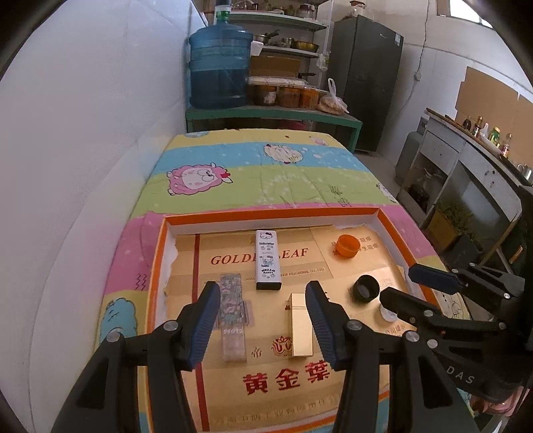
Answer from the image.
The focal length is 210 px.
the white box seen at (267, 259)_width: 2.5 cm
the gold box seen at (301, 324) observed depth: 16.3 cm
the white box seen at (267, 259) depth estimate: 21.5 cm
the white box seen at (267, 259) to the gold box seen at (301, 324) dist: 7.8 cm
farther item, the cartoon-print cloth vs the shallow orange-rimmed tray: The cartoon-print cloth
